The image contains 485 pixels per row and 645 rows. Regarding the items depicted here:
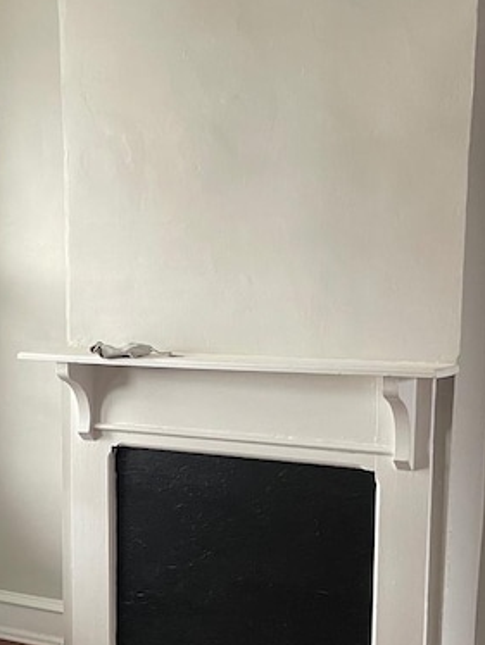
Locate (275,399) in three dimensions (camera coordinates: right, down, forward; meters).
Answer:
(0.10, 0.23, 3.25)

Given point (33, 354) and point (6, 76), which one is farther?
point (6, 76)

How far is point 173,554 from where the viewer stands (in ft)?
11.2

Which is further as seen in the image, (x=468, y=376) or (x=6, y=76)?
(x=6, y=76)

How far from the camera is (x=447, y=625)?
10.2 ft

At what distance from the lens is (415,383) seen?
302 centimetres

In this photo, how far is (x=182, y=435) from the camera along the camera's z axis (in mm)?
3393

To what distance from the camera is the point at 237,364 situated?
314 centimetres

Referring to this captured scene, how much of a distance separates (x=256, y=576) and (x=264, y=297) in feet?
2.83

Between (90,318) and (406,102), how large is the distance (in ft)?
3.97

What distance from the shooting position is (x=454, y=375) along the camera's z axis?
304 centimetres

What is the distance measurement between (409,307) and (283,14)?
93 cm

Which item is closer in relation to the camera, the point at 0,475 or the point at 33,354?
the point at 33,354

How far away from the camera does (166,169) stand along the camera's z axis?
3.41 meters

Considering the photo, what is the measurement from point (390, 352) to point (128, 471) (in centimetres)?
97

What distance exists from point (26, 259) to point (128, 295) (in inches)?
27.5

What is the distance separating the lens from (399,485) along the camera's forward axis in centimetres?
309

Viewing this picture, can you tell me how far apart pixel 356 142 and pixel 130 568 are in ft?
5.01

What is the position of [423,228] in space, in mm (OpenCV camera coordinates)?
(496, -254, 3065)

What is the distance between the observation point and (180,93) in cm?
338

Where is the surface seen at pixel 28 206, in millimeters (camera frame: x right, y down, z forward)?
(-797, -431, 4001)
